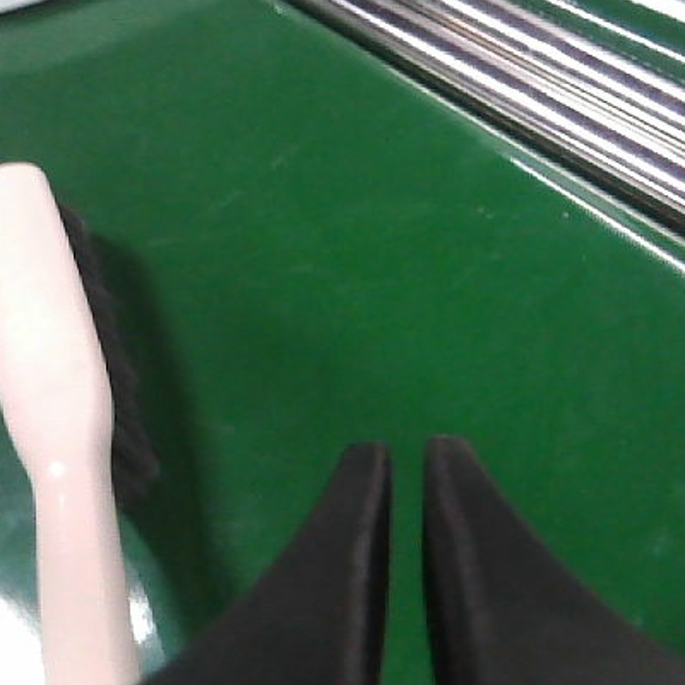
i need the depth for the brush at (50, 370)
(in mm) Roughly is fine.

Maybe 296 millimeters.

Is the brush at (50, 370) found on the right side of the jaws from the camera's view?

no

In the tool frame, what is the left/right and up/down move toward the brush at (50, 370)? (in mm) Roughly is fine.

You'd move 121 millimeters left and 62 millimeters down.

